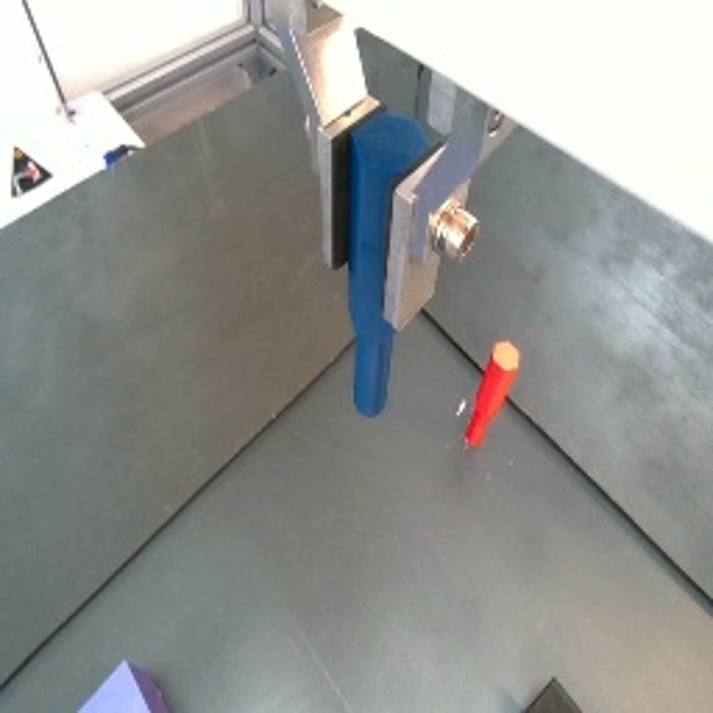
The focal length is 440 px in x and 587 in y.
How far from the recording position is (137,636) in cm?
33.8

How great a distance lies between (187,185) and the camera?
0.36 metres

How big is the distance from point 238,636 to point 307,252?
0.26 m

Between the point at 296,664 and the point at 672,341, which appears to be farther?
the point at 672,341

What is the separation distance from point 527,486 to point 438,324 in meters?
0.16

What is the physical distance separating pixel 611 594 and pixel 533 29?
402 millimetres

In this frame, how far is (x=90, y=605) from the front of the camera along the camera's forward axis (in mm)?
346

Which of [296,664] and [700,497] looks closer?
[296,664]

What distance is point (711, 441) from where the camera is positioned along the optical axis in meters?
0.36

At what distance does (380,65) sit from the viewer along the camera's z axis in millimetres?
494

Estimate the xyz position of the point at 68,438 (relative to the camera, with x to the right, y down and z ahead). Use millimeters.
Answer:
(-212, 45, 327)

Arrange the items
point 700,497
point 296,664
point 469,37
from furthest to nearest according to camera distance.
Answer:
point 700,497, point 296,664, point 469,37

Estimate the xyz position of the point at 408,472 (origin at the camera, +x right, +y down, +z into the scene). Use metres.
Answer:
(0.056, 0.079, 0.408)

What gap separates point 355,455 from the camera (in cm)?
41.4

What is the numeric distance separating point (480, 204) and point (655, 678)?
0.34 meters

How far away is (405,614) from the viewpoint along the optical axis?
1.156 ft

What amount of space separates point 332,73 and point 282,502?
311 millimetres

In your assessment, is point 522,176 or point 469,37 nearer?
point 469,37

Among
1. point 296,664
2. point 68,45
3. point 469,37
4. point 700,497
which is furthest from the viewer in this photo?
point 68,45

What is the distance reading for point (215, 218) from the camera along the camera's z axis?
37.8 centimetres

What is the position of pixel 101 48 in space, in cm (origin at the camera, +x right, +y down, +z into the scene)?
(-38.3, -36.3, 67.1)

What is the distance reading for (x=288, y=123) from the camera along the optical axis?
1.347 ft
